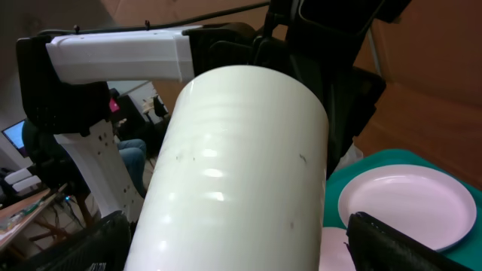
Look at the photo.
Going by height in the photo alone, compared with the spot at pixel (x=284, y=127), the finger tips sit lower.
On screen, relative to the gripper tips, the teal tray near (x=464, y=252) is lower.
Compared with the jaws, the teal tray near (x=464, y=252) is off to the right.
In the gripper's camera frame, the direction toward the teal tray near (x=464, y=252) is down.
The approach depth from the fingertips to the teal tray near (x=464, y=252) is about 15.1 centimeters.
